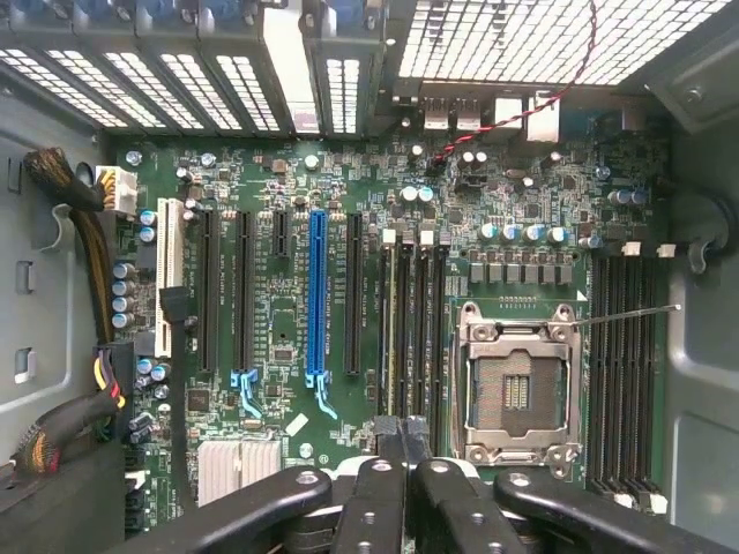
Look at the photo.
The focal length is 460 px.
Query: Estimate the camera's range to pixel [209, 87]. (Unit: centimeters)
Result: The depth is 19.2 centimeters.
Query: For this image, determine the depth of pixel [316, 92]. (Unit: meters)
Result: The depth is 0.197 meters.
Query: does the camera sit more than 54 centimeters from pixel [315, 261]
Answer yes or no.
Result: no
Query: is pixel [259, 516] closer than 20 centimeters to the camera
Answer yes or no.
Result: yes
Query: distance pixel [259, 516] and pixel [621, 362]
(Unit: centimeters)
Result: Around 24.8 centimeters.
